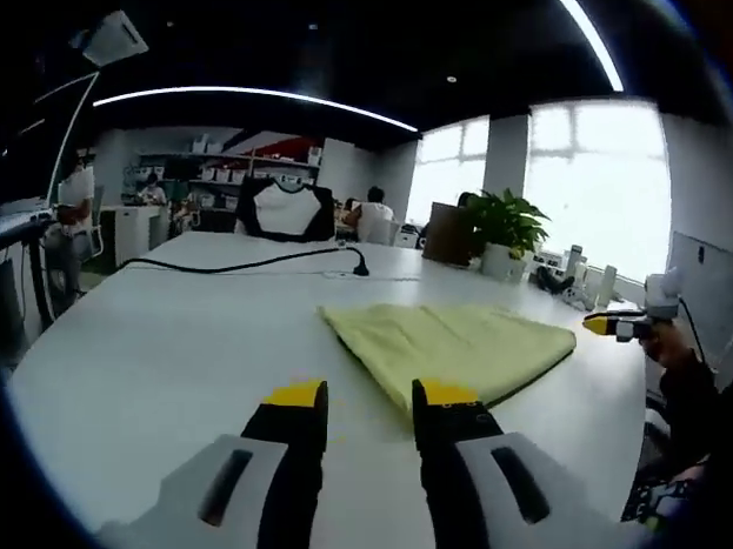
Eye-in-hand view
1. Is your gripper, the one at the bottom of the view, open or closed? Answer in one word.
Open
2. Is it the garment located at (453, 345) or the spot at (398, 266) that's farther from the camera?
The spot at (398, 266).
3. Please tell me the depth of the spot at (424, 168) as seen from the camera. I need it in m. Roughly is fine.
4.1 metres.
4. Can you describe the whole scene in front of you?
I'm looking across a large white table in a workspace with a dark ceiling and bright windows. A folded yellow-green cloth lies on the table, with a black cable and a leafy potted plant further back. A few people and some shelves are in the background, and someone's hand is at the right by another yellow-tipped gripper.
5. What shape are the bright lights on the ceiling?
They are long, thin strips.
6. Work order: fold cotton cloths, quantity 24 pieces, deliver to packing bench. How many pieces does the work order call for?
The work order calls for 24 pieces.
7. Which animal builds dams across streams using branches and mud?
The beaver
